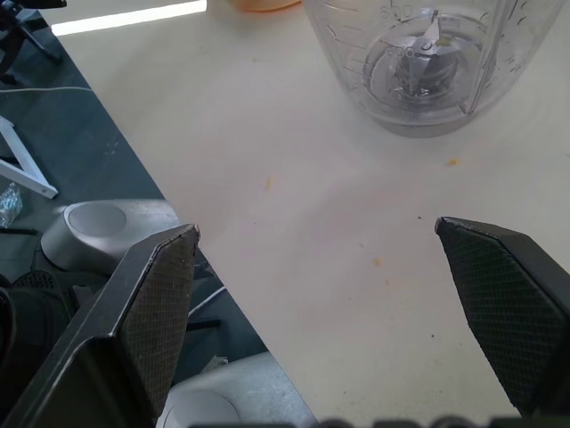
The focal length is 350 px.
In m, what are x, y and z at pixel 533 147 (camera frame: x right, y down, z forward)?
(0.134, -0.033, 0.183)

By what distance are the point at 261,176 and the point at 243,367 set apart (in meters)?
0.184

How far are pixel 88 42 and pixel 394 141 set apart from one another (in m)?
0.363

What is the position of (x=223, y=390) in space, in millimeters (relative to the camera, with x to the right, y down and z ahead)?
(-45, 148, 291)

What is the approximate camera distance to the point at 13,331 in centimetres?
23.2

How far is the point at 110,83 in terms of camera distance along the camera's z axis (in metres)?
0.343

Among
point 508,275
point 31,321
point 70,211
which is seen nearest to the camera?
point 508,275

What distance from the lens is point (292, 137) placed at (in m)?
0.239

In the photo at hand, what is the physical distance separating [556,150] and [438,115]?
61 mm

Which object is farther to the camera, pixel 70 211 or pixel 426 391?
pixel 70 211

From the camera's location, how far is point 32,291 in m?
0.268

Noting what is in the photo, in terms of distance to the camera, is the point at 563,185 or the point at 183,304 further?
the point at 563,185

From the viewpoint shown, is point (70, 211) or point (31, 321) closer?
point (31, 321)

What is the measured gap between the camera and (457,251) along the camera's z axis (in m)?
0.092

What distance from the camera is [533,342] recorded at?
0.064 meters

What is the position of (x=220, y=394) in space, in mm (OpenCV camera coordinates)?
(-47, 149, 286)

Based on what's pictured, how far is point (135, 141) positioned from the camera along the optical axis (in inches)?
11.60

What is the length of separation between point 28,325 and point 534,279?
0.946 ft

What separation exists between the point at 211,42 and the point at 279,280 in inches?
9.04

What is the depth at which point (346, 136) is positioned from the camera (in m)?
0.224

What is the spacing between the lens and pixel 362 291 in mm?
184

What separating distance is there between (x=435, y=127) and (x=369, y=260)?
0.289 feet

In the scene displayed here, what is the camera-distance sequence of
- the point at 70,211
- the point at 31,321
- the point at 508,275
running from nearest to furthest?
the point at 508,275, the point at 31,321, the point at 70,211
